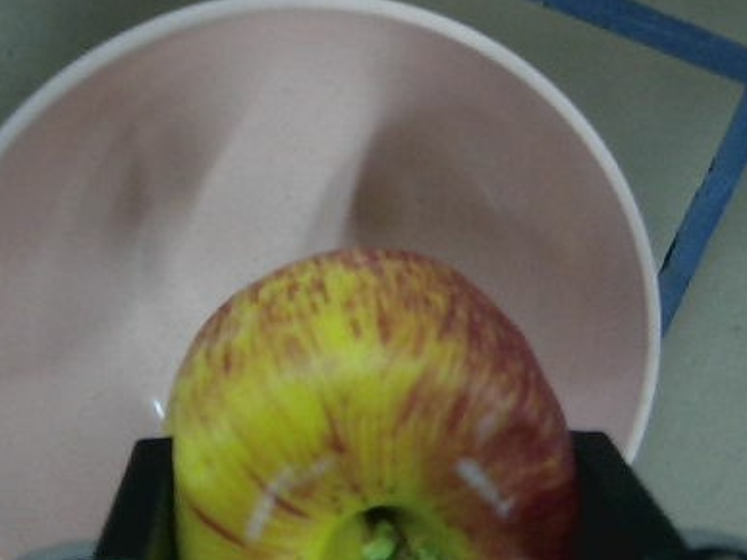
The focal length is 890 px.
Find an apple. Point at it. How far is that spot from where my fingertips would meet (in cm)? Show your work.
Where the fingertips would meet: at (367, 476), depth ≈ 16.0 cm
Apple: at (373, 443), depth ≈ 12.4 cm
Ahead = object depth − fingertip depth = 12.4 − 16.0 = -3.6 cm
Right of the fingertips ≈ -0.2 cm
Down from the fingertips ≈ -1.8 cm
Straight-line distance = √(ahead² + right² + down²) = √((-3.6)² + (-0.2)² + (-1.8)²) = 4.0 cm
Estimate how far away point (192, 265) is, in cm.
24.5
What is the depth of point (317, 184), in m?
0.24
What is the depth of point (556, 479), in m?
0.13
